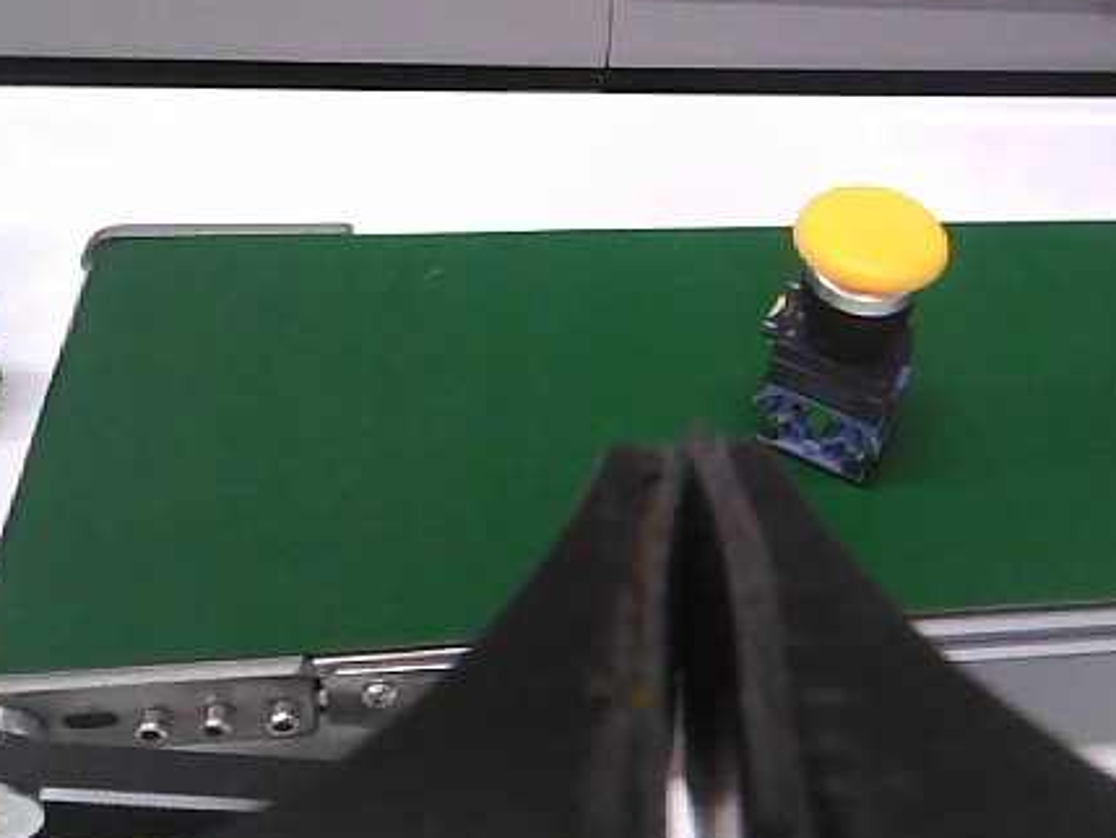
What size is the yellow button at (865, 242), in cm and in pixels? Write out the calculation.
Real size ≈ 3.9 cm
Edges: (794, 242), (948, 242)
Apparent size = 948 − 794 = 154 px
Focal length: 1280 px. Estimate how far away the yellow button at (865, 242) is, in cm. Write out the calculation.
Depth = focal length × real size ÷ apparent size = 1280 × 3.9 ÷ 154 = 32.4 cm
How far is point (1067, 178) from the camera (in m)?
0.590
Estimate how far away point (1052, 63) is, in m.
0.636
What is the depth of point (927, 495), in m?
0.351
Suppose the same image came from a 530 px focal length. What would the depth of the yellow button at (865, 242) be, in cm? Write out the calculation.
Depth = focal length × real size ÷ apparent size = 530 × 3.9 ÷ 154 = 13.4 cm
